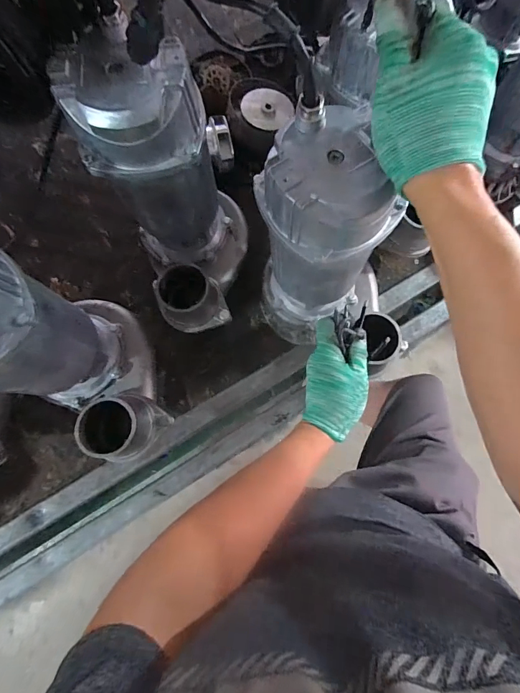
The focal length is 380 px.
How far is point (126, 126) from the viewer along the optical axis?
33.7 centimetres

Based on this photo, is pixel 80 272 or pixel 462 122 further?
pixel 80 272

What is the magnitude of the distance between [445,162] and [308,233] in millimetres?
127

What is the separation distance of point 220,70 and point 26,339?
0.628 m

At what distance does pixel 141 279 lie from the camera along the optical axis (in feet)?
2.278

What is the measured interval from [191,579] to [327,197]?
0.341m

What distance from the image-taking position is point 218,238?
1.992 feet

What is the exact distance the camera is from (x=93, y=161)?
0.382m

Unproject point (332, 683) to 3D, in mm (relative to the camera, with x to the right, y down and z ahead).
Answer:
(39, 173, 211)

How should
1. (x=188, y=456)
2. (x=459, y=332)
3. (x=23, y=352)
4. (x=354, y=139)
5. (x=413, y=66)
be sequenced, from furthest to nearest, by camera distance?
(x=188, y=456) → (x=23, y=352) → (x=354, y=139) → (x=459, y=332) → (x=413, y=66)

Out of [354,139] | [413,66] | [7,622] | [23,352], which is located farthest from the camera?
[7,622]

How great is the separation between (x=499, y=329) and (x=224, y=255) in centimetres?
44.4

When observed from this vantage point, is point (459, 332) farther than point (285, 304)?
No

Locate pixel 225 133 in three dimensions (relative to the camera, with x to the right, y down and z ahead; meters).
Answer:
(-0.059, -0.379, 0.656)

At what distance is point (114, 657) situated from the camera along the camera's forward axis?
0.295 m

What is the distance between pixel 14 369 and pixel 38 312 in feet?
0.193

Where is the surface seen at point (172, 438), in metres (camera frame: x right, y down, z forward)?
(-0.138, 0.143, 0.641)

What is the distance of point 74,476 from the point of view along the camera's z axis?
0.645 meters

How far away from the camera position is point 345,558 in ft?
1.108

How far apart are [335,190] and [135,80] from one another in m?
0.207

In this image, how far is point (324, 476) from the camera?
752 mm

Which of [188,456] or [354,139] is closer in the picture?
[354,139]

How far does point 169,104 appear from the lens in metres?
0.339
